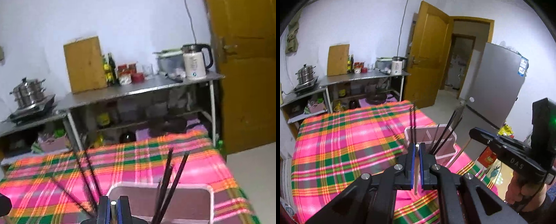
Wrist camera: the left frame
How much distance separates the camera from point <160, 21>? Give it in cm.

159.2 centimetres

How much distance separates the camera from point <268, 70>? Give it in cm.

142.7 centimetres

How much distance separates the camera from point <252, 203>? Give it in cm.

111.0 centimetres

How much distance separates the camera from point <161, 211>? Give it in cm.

20.8 centimetres

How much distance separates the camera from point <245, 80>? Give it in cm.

143.0 centimetres

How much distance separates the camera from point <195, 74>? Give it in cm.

130.0 centimetres

